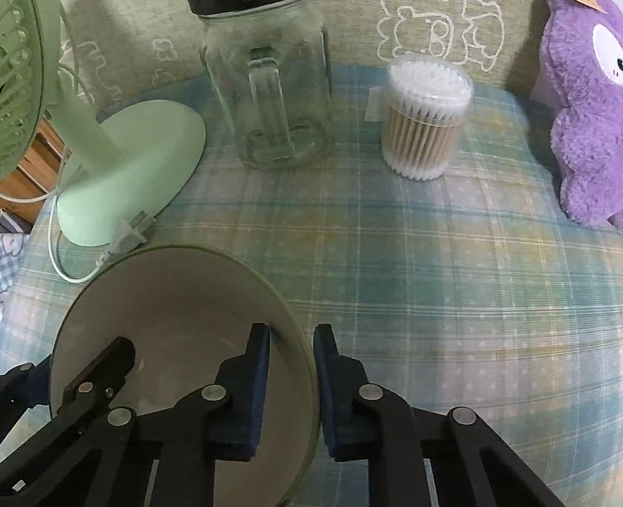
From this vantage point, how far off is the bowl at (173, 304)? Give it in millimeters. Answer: Roughly 139 millimeters.
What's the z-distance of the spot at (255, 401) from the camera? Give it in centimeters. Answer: Close to 7 centimeters.
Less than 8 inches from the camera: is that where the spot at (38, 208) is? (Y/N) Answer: N
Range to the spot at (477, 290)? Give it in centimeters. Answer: About 17 centimeters from the camera.
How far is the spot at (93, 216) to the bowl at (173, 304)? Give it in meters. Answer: Around 0.14 meters, point to point.
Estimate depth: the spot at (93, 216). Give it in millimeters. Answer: I'd estimate 203 millimeters.
